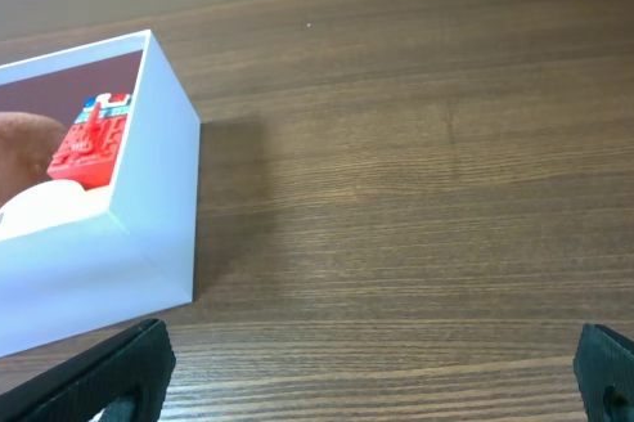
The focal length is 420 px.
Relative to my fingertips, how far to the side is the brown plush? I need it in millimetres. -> left: 233 mm
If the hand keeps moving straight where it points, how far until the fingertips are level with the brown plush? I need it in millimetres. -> about 181 mm
